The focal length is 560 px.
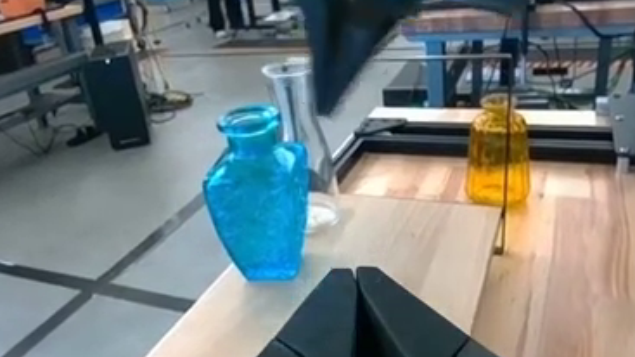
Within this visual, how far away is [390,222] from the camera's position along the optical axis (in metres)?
0.50

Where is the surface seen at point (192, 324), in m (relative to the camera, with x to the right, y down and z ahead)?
(-0.089, 0.104, 0.395)

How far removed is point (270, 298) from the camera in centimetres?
41.4

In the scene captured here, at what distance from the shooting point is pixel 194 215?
2524mm

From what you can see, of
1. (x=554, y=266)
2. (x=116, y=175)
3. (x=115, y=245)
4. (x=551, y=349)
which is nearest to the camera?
(x=551, y=349)

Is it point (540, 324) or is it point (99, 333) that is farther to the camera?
point (99, 333)

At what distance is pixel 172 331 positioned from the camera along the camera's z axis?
0.39 metres

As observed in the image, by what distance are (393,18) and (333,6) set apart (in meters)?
0.03

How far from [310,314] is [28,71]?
376.7cm

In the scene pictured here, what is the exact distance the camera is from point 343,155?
2.387ft

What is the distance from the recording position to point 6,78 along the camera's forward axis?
3.33 meters

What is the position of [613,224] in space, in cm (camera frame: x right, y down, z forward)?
(28.3, 4.4, 53.8)

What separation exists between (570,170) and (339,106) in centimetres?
41.9

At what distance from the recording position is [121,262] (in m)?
2.22

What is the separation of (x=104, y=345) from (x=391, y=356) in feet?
6.19

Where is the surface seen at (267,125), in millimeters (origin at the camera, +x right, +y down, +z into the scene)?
(-36, -37, 398)

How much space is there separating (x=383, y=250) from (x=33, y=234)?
98.48 inches

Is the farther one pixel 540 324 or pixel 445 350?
pixel 540 324

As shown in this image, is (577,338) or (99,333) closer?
(577,338)

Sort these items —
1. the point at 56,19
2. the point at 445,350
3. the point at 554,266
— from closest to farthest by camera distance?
the point at 445,350
the point at 554,266
the point at 56,19

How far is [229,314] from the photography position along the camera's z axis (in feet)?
1.32

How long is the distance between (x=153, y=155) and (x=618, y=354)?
3143 millimetres

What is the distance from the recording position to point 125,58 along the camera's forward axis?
10.842 ft
